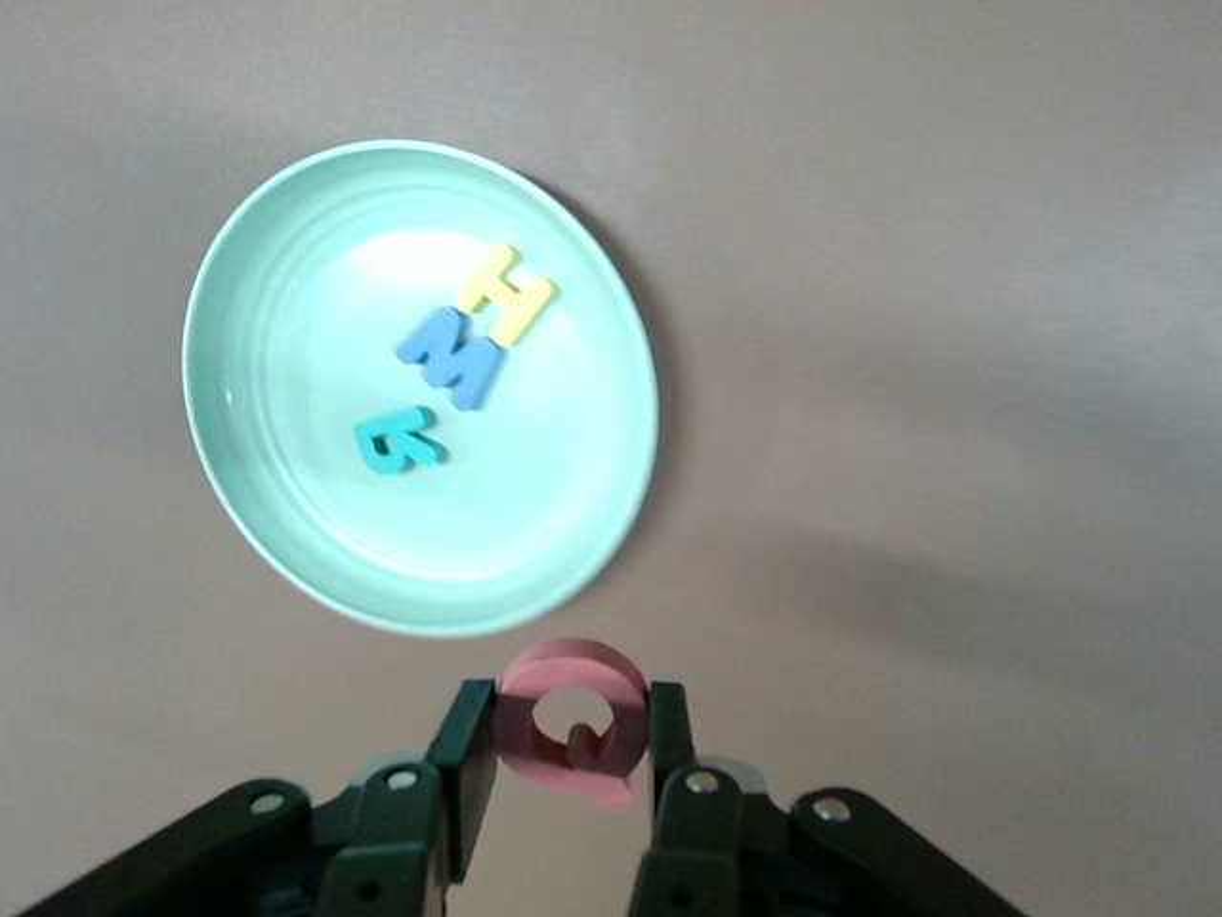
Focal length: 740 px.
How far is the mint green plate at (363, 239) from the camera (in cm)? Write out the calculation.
Real size ~ 19.8 cm
Opposite edges: (420, 144), (420, 633)
Size in pixels = 633 - 144 = 489 px
Distance from the camera = focal length * real size / size in pixels = 740 * 19.8 / 489 = 30.0 cm
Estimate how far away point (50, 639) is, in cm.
39.2
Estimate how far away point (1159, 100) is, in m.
0.248
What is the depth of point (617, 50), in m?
0.272
